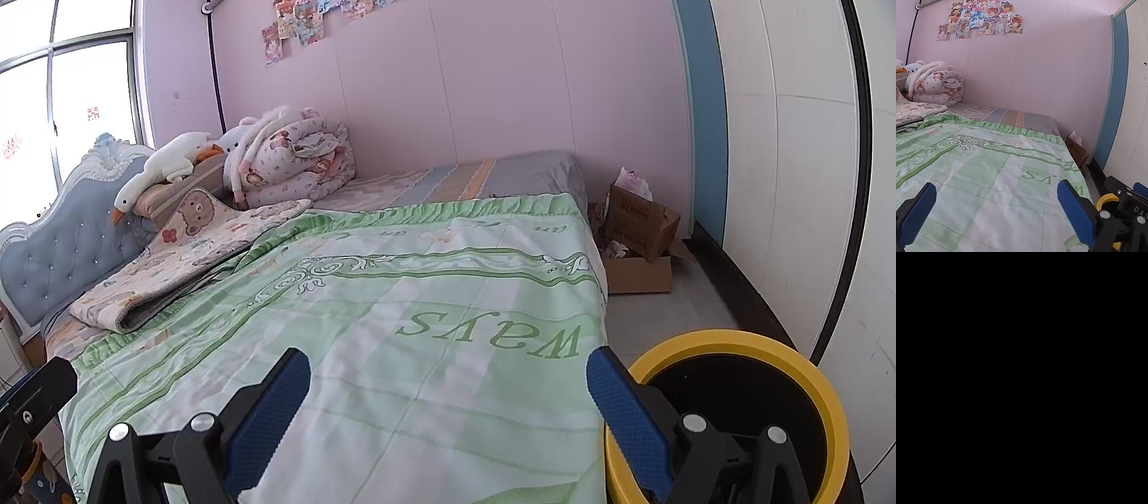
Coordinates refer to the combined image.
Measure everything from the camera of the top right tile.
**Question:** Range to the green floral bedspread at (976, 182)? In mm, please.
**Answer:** 385 millimetres

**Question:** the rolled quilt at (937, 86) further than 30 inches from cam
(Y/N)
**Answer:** Y

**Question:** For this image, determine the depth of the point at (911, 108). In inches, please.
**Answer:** 38.3 inches

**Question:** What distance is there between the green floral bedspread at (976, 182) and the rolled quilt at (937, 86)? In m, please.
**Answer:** 1.265 metres

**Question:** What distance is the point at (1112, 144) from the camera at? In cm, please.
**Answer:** 138.3 centimetres

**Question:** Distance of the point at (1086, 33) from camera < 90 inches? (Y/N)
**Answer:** Y

